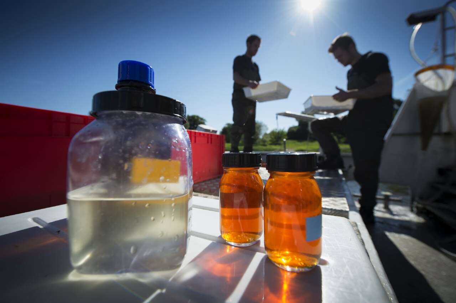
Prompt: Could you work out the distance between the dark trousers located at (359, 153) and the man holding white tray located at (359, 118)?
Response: About 0.312m

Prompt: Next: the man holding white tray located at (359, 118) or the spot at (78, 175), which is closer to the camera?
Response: The spot at (78, 175)

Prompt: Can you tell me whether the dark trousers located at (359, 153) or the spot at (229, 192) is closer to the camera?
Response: The spot at (229, 192)

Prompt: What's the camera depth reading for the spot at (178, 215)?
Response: About 0.666m

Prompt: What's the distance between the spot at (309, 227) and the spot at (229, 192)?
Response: About 0.260m

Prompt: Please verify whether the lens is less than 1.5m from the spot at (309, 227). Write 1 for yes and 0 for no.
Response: 1

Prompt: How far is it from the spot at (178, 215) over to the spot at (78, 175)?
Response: About 0.301m

